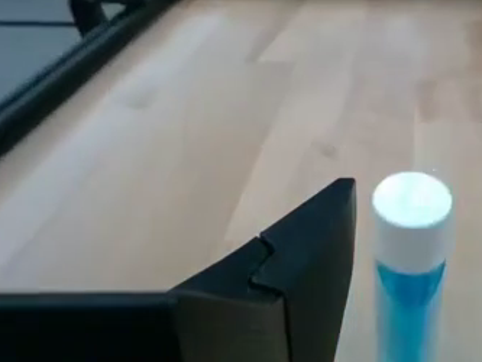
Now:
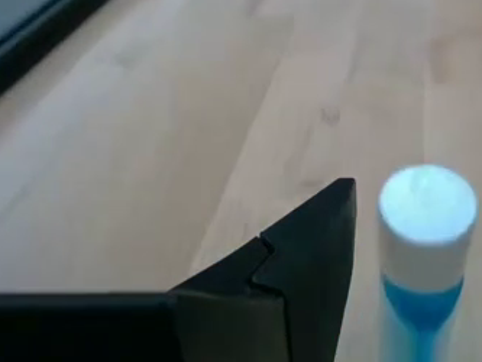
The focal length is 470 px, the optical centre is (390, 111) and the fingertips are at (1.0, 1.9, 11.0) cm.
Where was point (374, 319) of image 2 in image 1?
[370, 324]
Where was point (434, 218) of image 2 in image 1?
[420, 206]
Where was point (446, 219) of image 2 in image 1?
[430, 207]
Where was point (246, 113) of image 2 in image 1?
[252, 149]
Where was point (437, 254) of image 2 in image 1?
[422, 235]
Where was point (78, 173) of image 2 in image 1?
[99, 201]
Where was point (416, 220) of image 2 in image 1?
[404, 209]
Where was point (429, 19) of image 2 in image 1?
[417, 63]
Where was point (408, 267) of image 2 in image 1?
[397, 249]
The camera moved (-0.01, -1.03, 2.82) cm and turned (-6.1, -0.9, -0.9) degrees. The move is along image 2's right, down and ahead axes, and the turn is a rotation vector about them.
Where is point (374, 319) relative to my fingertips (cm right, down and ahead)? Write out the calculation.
In image 1: (370, 324)
Lens distortion: small
Corrected for the turn = (370, 324) rotated by (6.1, 0.9, 0.9) degrees = (375, 266)
Shift in y = 266 - 319 = -53 px
Pixels from centre = 266 - 111 = 155 px
Depth = (focal length * move down - pixels from centre * move ahead) / shift = (470 * (-1.03) - 155 * 2.82) / (-53) = (-484.1 - 437.1) / (-53) = -921.2 / (-53) = 17.4 cm
Right of the camera = (x - centre x) * depth / focal length = (374 - 390) * 17.4 / 470 = -0.6 cm
Down from the camera = (y - centre y) * depth / focal length = (319 - 111) * 17.4 / 470 = 7.7 cm
Offset = (right, down, depth) - fingertips = (-0.6, 7.7, 17.4) - (1.0, 1.9, 11.0) = (-1.6, 5.8, 6.4) cm
Between the fingers? no
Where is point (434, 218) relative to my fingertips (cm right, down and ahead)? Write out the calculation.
In image 1: (420, 206)
Lens distortion: small
Corrected for the turn = (420, 206) rotated by (6.1, 0.9, 0.9) degrees = (426, 155)
Shift in y = 155 - 218 = -63 px
Pixels from centre = 155 - 111 = 44 px
Depth = (focal length * move down - pixels from centre * move ahead) / shift = (470 * (-1.03) - 44 * 2.82) / (-63) = (-484.1 - 124.08) / (-63) = -608.18 / (-63) = 9.7 cm
Right of the camera = (x - centre x) * depth / focal length = (434 - 390) * 9.7 / 470 = 0.9 cm
Down from the camera = (y - centre y) * depth / focal length = (218 - 111) * 9.7 / 470 = 2.2 cm
Offset = (right, down, depth) - fingertips = (0.9, 2.2, 9.7) - (1.0, 1.9, 11.0) = (-0.1, 0.3, -1.3) cm
Between the fingers? yes
